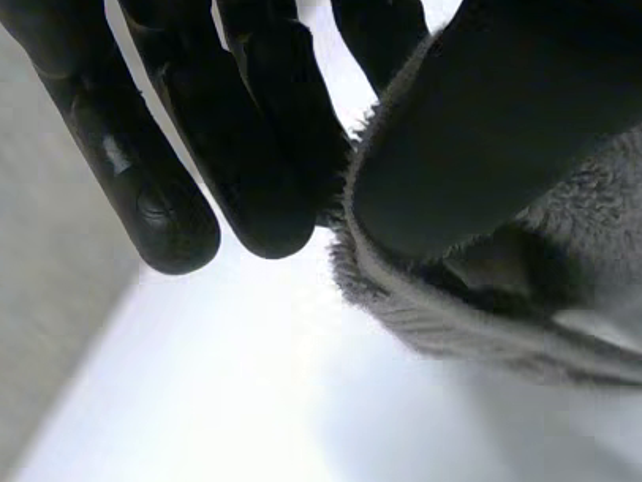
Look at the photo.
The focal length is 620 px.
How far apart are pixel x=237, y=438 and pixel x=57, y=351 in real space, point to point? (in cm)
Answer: 39.0 cm
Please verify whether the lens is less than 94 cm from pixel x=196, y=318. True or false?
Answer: true
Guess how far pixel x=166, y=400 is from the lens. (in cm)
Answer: 54.3 cm
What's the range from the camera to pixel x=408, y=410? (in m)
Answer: 0.335 m
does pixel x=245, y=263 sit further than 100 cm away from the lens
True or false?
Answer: false
